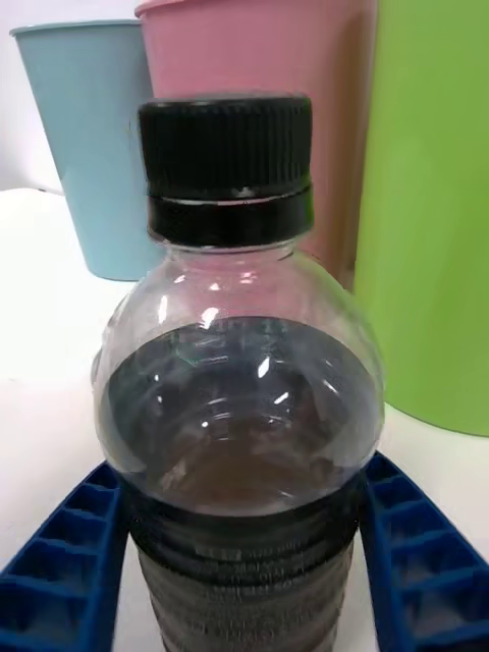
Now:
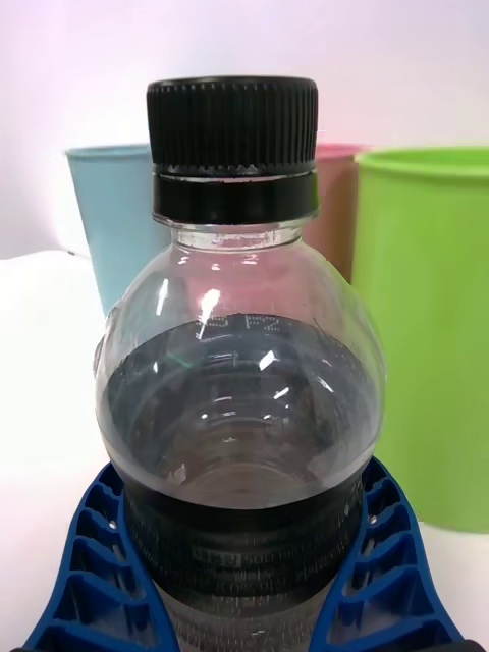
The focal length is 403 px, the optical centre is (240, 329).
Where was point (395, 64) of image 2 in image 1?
out of view
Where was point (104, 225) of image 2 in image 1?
[69, 125]
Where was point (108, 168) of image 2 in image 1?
[67, 46]
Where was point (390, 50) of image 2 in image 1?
out of view
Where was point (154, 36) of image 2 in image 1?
out of view
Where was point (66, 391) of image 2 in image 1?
[41, 323]
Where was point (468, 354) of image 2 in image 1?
out of view
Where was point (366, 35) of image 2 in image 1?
out of view
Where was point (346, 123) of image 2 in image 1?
out of view
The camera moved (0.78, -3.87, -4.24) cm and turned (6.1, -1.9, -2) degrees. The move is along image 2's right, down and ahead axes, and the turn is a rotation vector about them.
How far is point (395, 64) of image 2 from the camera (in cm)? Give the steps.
Match in image 1: out of view, so can't triangulate
Depth by eye ≈ 32.9 cm
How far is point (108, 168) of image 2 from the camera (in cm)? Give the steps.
Match in image 1: (67, 46)
Lens distortion: too large to triangulate
Depth by eye ≈ 37.5 cm
